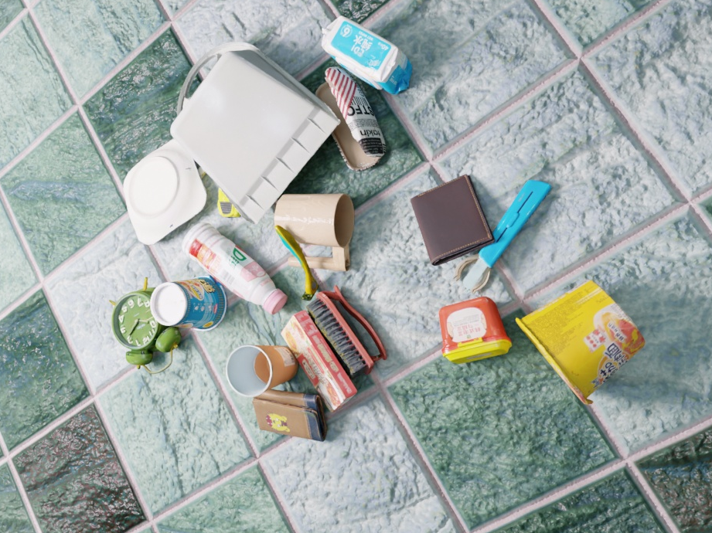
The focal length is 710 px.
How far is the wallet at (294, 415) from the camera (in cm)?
112.7
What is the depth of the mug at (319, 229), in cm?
111.9
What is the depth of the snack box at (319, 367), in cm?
110.7
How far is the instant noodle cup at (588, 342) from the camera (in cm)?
92.8
